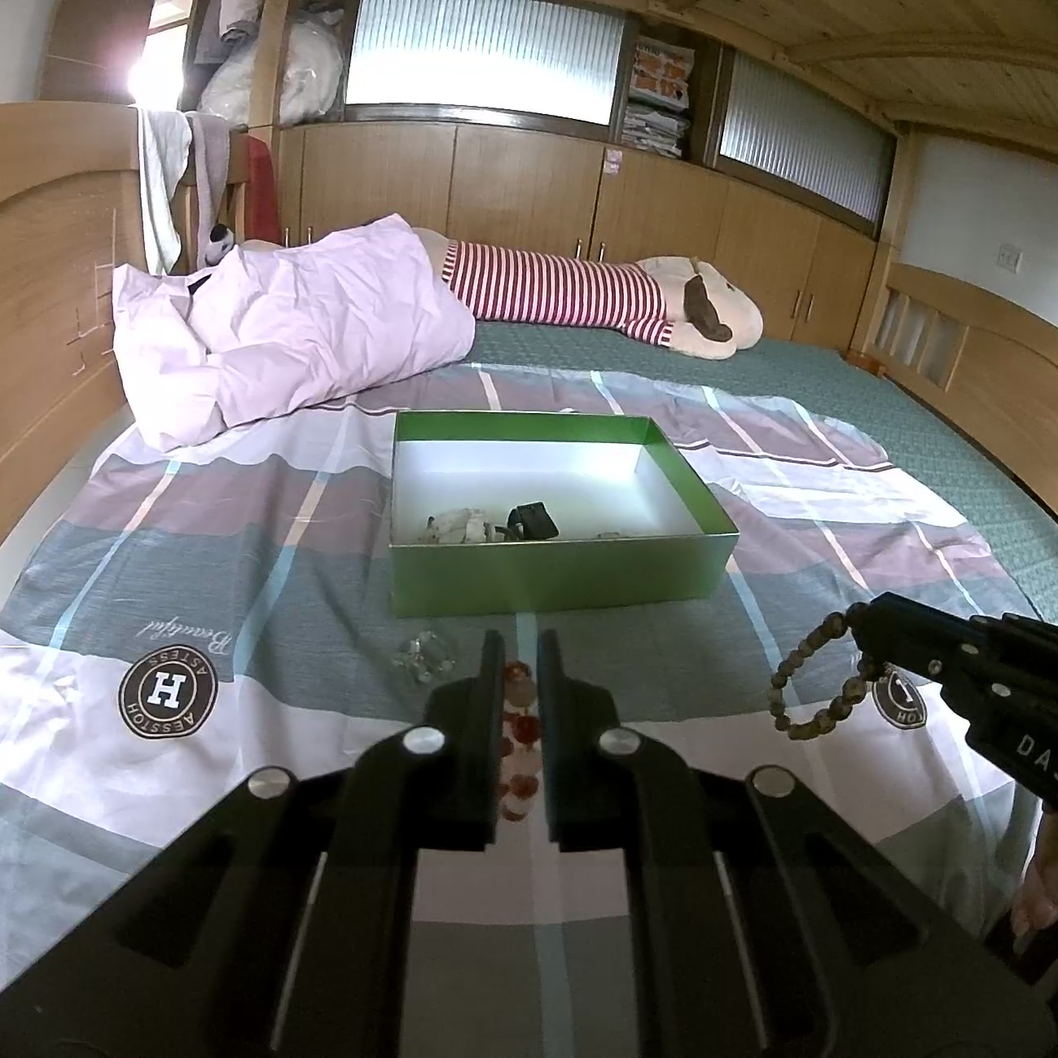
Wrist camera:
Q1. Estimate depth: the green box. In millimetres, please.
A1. Approx. 552mm

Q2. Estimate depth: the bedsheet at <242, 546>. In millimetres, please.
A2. Approx. 376mm

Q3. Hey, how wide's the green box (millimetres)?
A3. Approx. 295mm

